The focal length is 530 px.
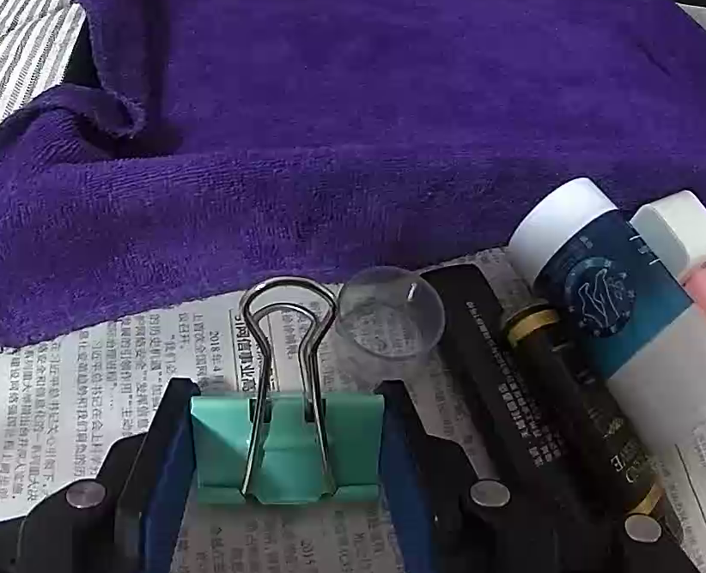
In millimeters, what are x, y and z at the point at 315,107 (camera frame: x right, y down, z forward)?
(-13, -65, 184)

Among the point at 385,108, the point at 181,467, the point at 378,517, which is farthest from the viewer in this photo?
the point at 385,108

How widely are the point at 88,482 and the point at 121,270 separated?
64mm

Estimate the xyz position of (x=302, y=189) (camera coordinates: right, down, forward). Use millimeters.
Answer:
(-12, -23, 126)

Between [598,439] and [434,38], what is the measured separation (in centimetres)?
19.0

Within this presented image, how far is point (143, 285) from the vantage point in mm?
129

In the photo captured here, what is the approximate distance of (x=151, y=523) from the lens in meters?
0.07

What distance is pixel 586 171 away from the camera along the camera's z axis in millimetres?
142

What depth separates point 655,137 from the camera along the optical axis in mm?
212

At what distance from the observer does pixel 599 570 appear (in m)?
0.07

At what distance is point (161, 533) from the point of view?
74 mm

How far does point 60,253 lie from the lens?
11.4 cm

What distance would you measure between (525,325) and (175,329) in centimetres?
9.0

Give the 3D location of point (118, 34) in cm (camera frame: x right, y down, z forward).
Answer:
(-8.4, -9.3, 16.5)

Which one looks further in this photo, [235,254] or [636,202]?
[636,202]

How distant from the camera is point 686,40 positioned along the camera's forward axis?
0.820ft

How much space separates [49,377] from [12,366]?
12mm

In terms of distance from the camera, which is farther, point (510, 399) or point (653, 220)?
point (653, 220)

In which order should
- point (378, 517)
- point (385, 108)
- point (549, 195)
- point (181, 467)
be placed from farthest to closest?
1. point (385, 108)
2. point (549, 195)
3. point (378, 517)
4. point (181, 467)

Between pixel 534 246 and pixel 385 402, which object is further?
pixel 534 246

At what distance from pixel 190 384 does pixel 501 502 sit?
0.07 meters

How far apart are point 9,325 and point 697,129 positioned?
1.009 feet

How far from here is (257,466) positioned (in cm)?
10.7
